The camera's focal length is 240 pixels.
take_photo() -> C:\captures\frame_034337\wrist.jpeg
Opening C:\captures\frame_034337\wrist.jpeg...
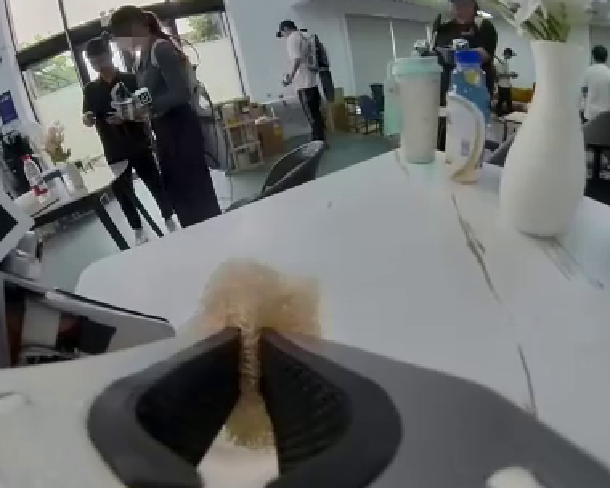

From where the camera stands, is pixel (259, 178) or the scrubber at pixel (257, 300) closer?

The scrubber at pixel (257, 300) sits closer.

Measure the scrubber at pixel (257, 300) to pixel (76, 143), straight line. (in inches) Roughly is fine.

Around 185 inches, point to point.

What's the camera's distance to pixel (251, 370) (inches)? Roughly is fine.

The depth is 4 inches.

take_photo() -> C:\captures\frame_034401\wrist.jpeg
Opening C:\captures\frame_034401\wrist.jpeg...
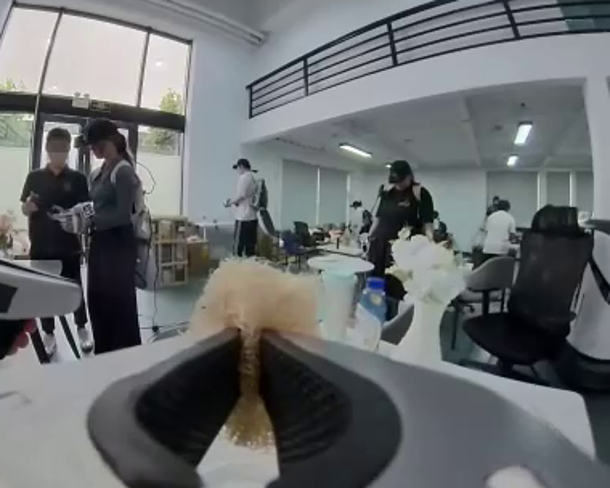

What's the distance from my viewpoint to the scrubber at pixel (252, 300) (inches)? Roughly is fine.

I'd estimate 5 inches.

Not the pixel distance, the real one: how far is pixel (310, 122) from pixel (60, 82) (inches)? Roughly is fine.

It's about 169 inches.

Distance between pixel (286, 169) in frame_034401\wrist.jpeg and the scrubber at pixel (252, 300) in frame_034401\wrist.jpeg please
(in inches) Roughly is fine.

It's about 230 inches.

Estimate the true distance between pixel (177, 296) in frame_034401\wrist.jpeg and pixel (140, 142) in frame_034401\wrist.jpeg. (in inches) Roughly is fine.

Somewhere around 112 inches.

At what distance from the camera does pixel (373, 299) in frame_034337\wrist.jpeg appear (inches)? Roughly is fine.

About 8 inches.

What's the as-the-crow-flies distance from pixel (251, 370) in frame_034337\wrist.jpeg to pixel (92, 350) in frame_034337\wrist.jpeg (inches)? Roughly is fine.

That's roughly 4 inches.

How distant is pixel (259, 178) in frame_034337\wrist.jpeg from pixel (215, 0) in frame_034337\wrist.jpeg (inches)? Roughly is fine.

That's roughly 132 inches.

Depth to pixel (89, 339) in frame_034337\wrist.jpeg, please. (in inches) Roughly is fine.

4 inches from the camera.

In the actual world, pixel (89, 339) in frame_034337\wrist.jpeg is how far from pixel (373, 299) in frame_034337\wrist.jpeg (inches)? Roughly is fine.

Straight line: 8 inches.

